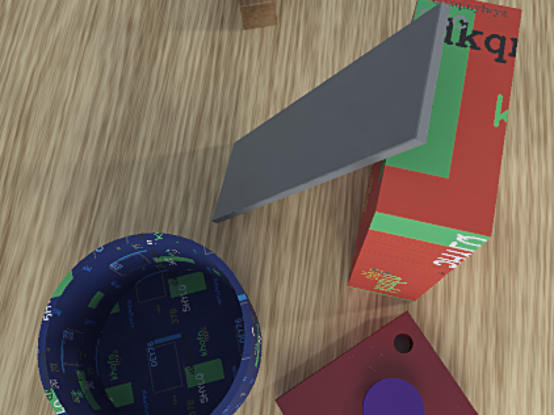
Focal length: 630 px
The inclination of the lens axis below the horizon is 74°.
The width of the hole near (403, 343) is 12 millimeters.
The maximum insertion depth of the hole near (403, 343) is 13 millimeters.
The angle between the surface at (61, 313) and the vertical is 0°.
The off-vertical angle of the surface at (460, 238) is 0°.
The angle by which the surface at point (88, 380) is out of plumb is 1°.
